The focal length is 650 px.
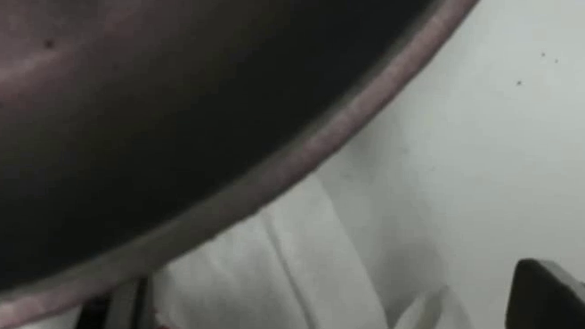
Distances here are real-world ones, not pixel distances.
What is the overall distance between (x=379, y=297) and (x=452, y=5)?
9.2 cm

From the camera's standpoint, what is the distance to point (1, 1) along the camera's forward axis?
14.5 centimetres

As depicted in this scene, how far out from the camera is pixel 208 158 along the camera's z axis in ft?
0.393

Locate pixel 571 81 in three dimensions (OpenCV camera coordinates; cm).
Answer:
(7.7, -2.3, 19.8)

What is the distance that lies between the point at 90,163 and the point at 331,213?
0.068m

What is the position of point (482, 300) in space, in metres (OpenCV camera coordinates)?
(0.053, 0.039, 0.193)

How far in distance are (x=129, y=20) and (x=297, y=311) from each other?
0.280ft

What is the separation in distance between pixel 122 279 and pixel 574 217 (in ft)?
0.477

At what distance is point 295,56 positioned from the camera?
0.130 m

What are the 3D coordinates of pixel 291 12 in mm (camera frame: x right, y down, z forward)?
(-1, -31, 140)

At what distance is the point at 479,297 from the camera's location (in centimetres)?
19.3

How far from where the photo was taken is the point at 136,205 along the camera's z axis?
4.53 inches

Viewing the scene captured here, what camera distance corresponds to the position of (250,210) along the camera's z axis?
109mm

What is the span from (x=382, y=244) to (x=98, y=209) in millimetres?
90

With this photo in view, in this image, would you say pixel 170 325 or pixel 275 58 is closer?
pixel 275 58

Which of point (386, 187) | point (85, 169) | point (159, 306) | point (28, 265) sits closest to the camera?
point (28, 265)

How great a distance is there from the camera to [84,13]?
0.493 ft

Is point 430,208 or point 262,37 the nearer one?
point 262,37

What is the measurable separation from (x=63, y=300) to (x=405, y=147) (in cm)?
10.9

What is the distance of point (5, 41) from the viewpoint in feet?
0.478

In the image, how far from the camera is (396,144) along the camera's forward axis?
0.599ft

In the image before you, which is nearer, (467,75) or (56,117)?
(56,117)

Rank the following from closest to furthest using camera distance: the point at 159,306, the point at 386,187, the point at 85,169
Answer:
the point at 85,169
the point at 159,306
the point at 386,187
